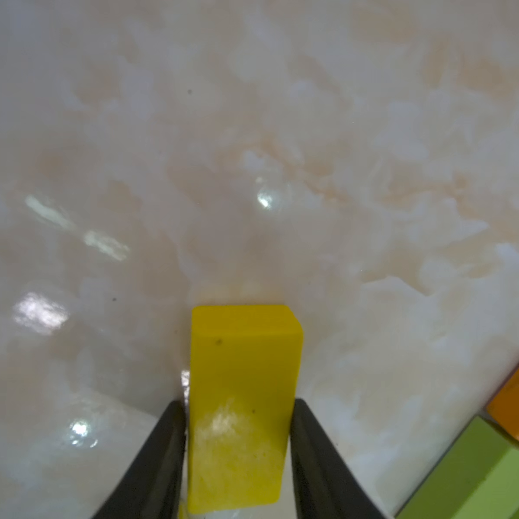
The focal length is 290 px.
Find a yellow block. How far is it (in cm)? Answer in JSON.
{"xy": [247, 341], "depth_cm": 7.5}
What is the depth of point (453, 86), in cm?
8.0
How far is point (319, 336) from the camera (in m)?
0.10
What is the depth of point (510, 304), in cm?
10.7
